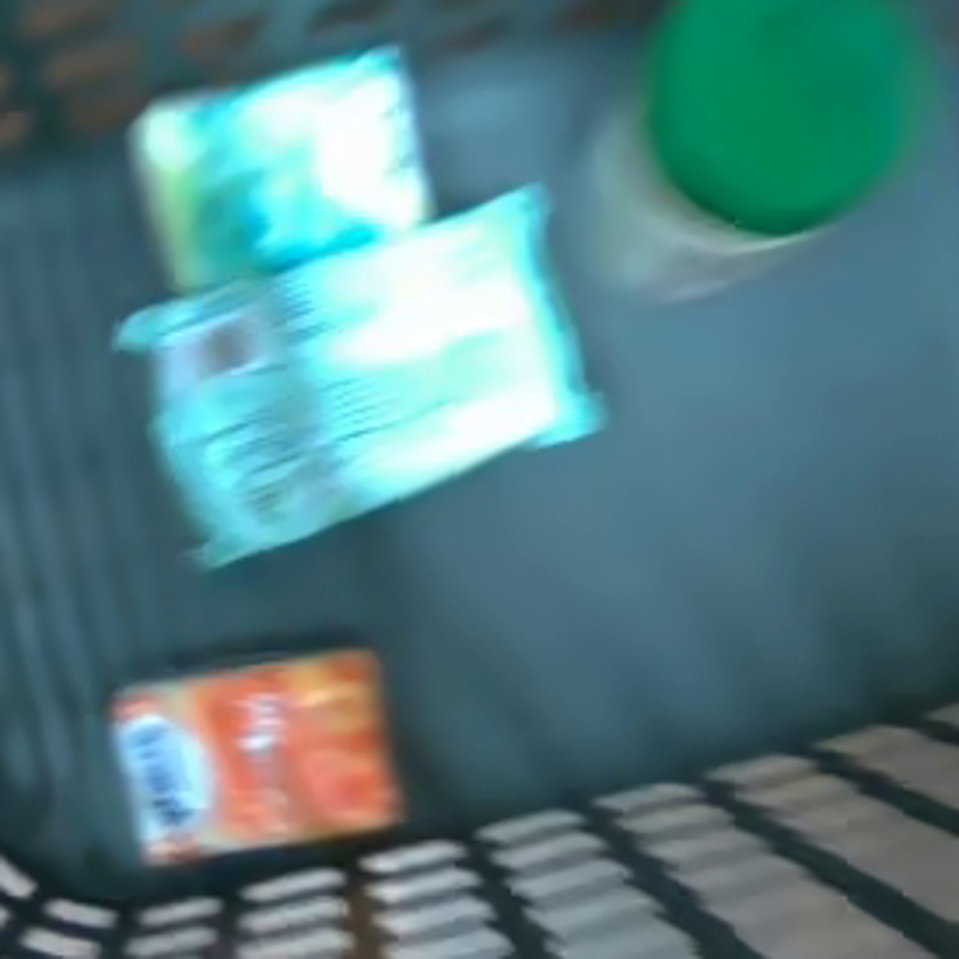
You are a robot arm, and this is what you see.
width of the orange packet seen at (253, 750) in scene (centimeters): 5.2
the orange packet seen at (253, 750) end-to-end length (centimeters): 7.6
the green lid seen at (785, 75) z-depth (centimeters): 28.1
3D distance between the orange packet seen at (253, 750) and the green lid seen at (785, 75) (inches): 9.0
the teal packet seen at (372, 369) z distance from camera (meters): 0.338
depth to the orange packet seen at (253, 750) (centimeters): 33.5
